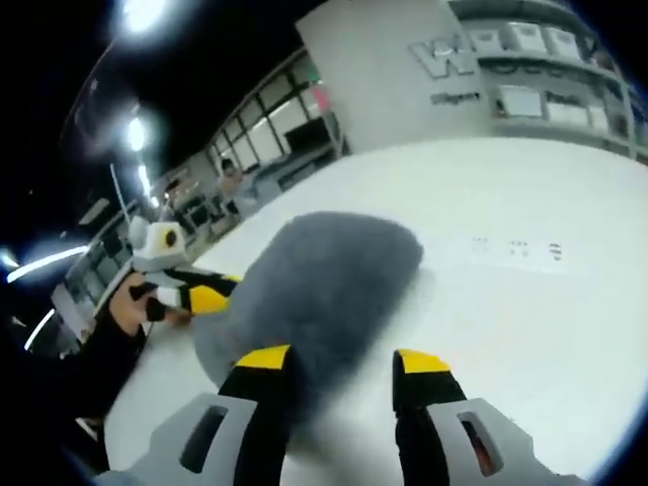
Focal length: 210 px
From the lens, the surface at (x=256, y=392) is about 7.0 cm away.
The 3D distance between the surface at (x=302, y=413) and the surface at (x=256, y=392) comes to 7.7 cm.
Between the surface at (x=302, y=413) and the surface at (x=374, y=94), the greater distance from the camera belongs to the surface at (x=374, y=94).
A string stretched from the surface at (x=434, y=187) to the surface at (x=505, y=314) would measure 27.4 cm.
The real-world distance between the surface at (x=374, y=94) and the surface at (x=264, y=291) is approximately 275.9 cm.
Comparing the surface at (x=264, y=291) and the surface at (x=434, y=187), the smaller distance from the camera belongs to the surface at (x=264, y=291).
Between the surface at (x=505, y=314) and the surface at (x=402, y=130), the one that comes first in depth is the surface at (x=505, y=314).
